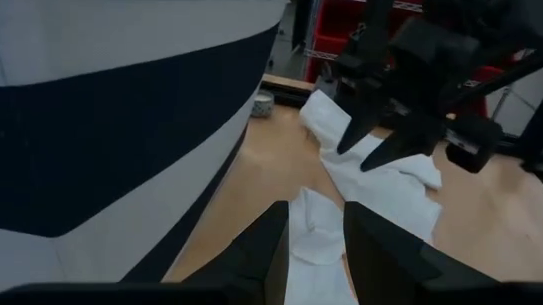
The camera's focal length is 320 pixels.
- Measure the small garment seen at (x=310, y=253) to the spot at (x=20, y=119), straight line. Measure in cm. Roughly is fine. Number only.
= 29
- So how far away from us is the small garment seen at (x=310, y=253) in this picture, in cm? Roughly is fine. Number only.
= 34
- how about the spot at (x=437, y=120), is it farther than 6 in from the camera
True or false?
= True.
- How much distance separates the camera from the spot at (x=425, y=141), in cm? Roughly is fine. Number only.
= 32
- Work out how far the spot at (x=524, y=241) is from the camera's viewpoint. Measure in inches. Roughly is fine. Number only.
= 16
